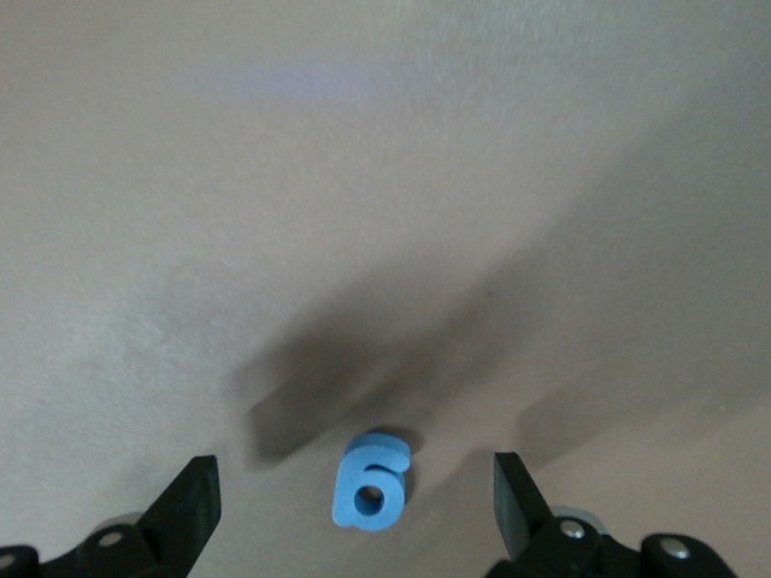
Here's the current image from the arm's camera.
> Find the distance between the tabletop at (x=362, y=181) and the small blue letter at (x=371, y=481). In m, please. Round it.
approx 0.10 m
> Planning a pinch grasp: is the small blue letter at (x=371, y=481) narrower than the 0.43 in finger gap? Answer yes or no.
no
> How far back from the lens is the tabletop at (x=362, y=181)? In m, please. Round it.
The camera is 0.14 m from the tabletop at (x=362, y=181).
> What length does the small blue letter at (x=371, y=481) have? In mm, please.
I'd guess 34 mm.
